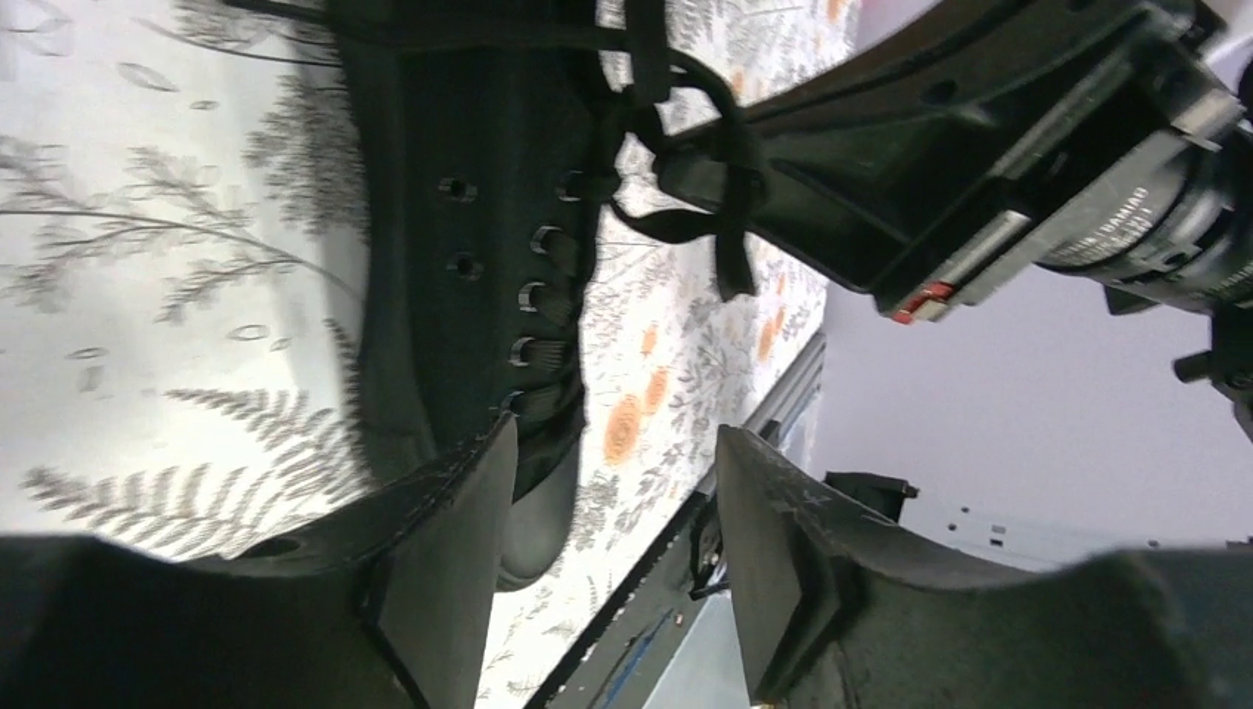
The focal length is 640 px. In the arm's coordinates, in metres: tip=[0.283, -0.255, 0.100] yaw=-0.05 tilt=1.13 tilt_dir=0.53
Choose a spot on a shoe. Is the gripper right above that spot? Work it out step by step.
Shoe: at (494, 117)
Going straight down, the gripper lands at: (430, 390)
Gap right in the image ~ 0.010 m
Gap up in the image ~ 0.071 m
Image right, in the arm's axes = (cos(yaw), sin(yaw)) = (cos(-0.05), sin(-0.05)) = (0.999, -0.050)
Image up, in the arm's axes = (-sin(yaw), cos(yaw)) = (0.050, 0.999)
Move = gap right * image right + gap up * image up = 0.010 * (0.999, -0.050) + 0.071 * (0.050, 0.999) = (0.014, 0.070) m
Target = tip + move = (0.283, -0.255) + (0.014, 0.070) = (0.297, -0.185) m
Distance to move = sqrt(0.014**2 + 0.070**2) = 0.071 m
Lined up (within 0.02 m)? 0.071 >= 0.02, so no
